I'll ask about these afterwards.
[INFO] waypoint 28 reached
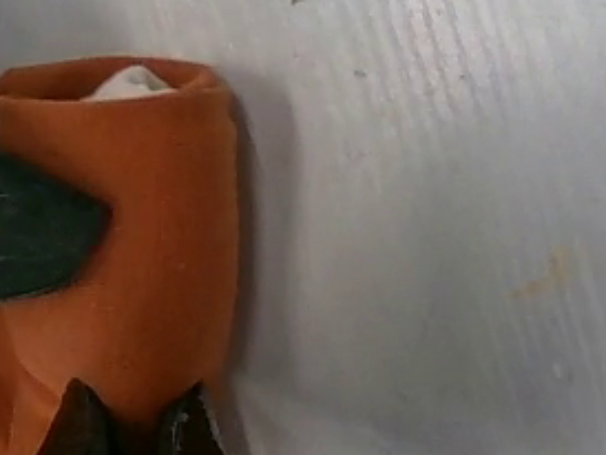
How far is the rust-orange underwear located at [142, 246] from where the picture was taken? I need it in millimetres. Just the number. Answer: 128
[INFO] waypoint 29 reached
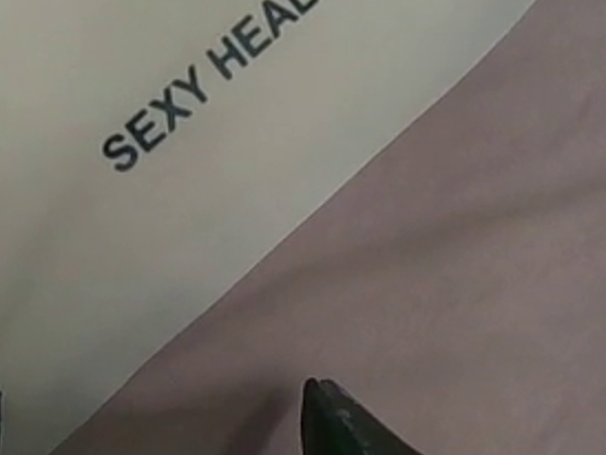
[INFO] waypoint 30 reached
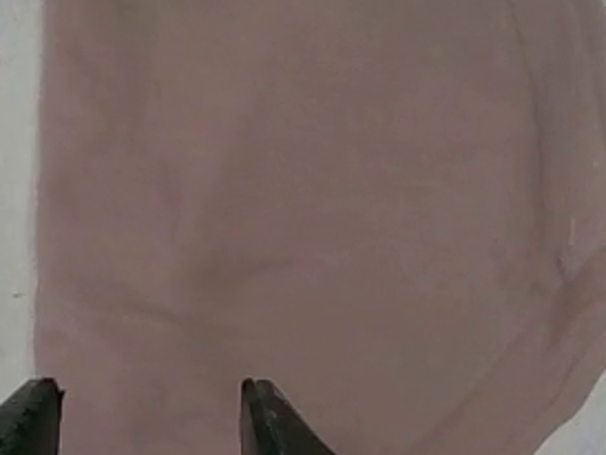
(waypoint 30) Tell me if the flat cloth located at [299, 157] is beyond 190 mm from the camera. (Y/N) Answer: Y
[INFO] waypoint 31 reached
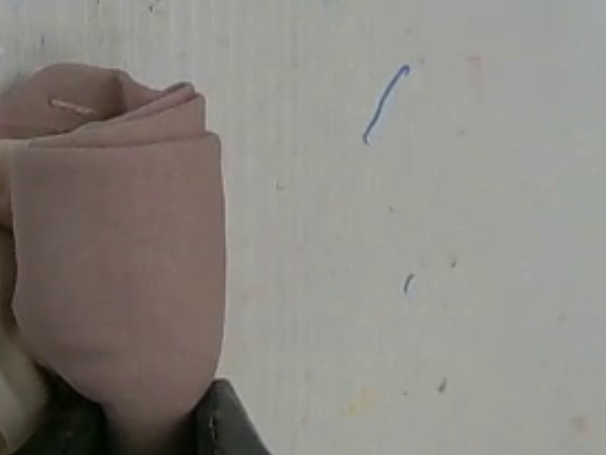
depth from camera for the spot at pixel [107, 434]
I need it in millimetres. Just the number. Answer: 128
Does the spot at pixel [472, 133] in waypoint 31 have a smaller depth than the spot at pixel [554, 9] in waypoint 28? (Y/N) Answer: N
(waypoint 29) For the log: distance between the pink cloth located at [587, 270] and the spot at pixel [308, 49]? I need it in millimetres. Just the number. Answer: 74
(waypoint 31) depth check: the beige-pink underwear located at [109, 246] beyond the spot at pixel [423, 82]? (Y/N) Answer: N
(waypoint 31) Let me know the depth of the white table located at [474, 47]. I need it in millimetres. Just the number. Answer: 232
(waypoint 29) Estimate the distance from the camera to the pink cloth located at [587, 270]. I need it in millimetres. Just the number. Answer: 184
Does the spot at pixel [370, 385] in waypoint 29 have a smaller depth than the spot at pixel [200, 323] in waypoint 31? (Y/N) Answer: N
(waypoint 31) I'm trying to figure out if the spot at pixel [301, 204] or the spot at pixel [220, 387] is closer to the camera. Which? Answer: spot at pixel [220, 387]
